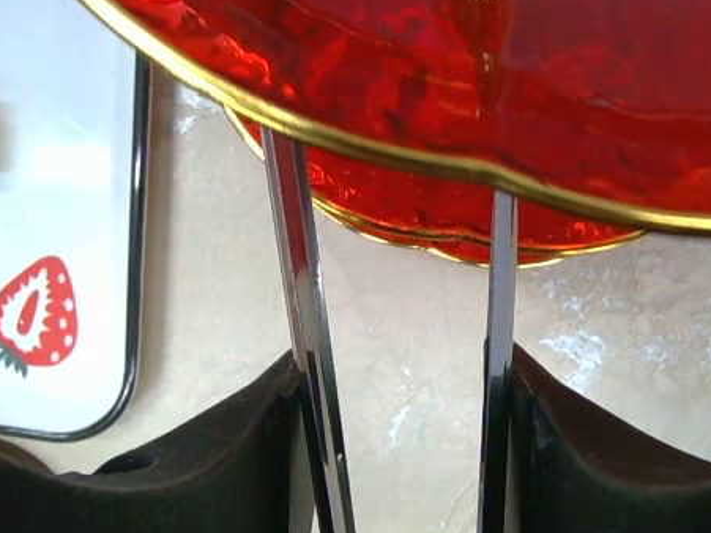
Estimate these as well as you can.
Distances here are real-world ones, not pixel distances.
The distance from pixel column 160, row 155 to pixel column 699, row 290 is 0.27 m.
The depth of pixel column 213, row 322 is 0.32 m.
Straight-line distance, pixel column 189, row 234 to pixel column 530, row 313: 0.17 m.
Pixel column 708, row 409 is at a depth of 0.30 m.
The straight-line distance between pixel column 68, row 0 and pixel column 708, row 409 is 0.37 m.
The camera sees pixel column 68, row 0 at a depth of 0.30 m.
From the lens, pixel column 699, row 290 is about 0.29 m away.
